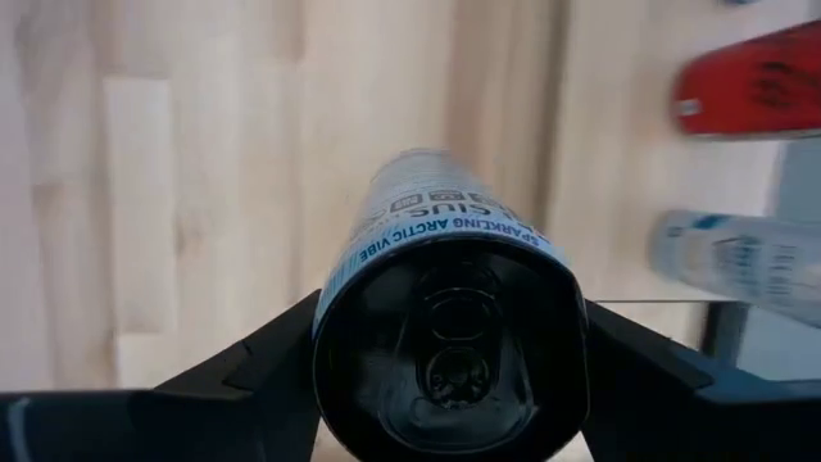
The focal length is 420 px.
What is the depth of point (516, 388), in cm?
7.9
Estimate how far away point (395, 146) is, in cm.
32.4
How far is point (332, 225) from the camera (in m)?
0.327
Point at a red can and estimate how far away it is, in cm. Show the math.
Position in the image: (748, 87)
Opposite edges: (747, 41), (747, 136)
Span in the image = 136 - 41 = 95 px
Physical span ≈ 5.9 cm
Depth = focal length · physical span / span in the image = 420 · 5.9 / 95 = 26.1 cm
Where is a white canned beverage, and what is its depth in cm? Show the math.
Position in the image: (452, 321)
Opposite edges: (318, 304), (583, 304)
Span in the image = 583 - 318 = 265 px
Physical span ≈ 4.9 cm
Depth = focal length · physical span / span in the image = 420 · 4.9 / 265 = 7.8 cm
